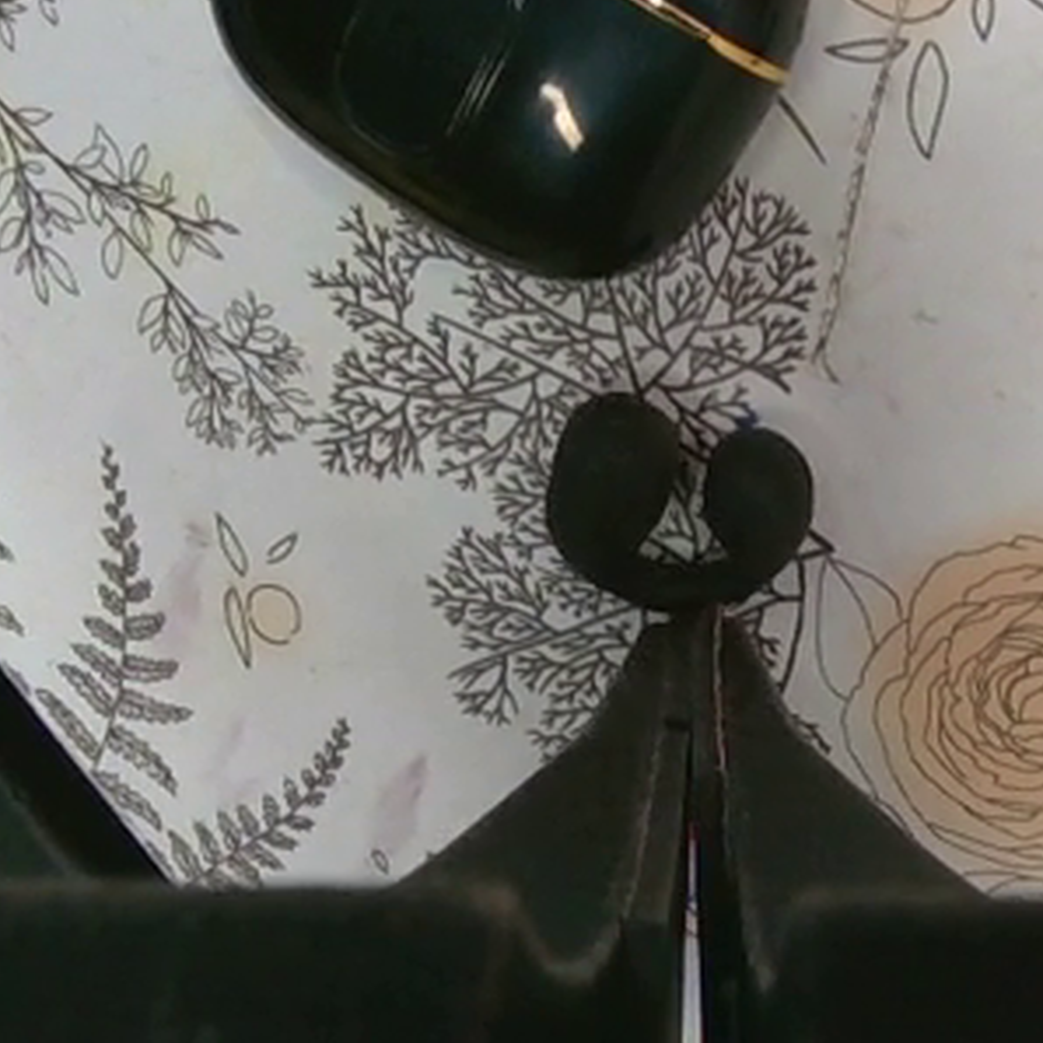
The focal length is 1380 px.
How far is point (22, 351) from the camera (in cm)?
16.4
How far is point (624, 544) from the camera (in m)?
0.15
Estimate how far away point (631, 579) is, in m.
0.15
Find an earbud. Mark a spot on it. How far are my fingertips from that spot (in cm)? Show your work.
Where the fingertips would meet: at (695, 654), depth ≈ 14.9 cm
Earbud: at (617, 463), depth ≈ 14.3 cm
Forward = object depth - fingertip depth = 14.3 - 14.9 = -0.6 cm
Right of the fingertips ≈ -0.8 cm
Down from the fingertips ≈ -2.1 cm
Straight-line distance = √(forward² + right² + down²) = √((-0.6)² + (-0.8)² + (-2.1)²) = 2.3 cm
